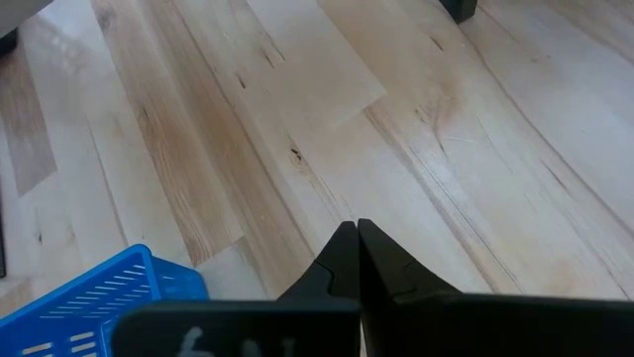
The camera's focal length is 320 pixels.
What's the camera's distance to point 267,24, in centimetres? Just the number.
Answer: 25.9
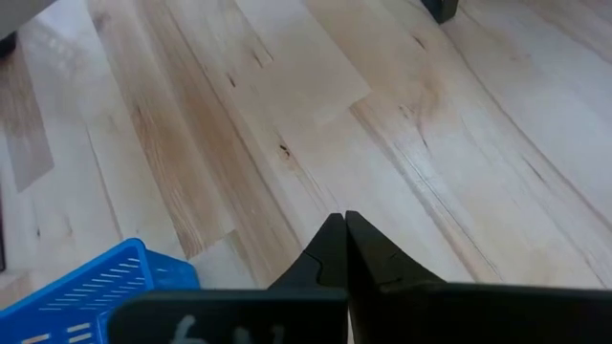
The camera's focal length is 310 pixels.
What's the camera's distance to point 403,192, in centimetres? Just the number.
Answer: 19.6
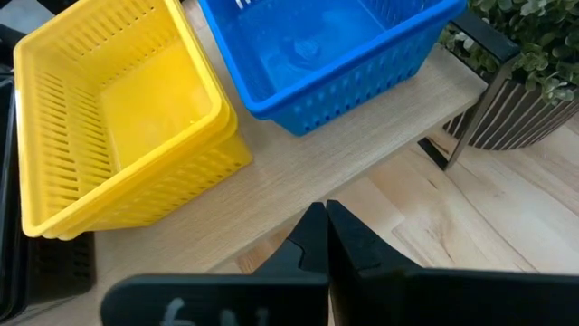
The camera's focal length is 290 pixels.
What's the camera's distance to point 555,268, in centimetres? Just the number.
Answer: 25.5
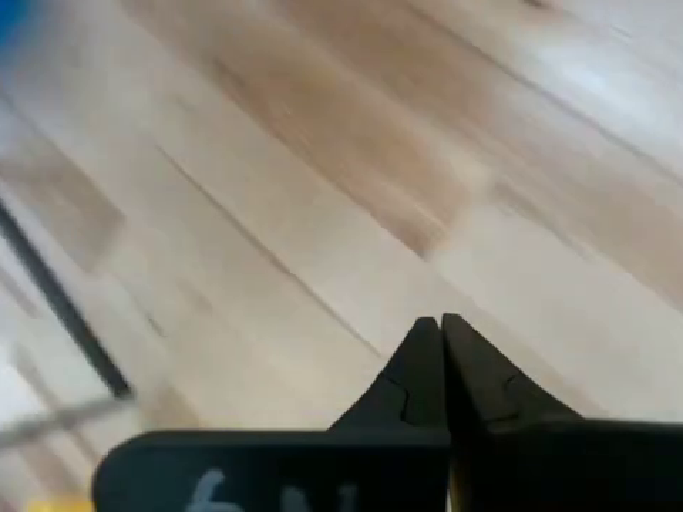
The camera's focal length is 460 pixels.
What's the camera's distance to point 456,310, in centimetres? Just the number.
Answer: 18.8
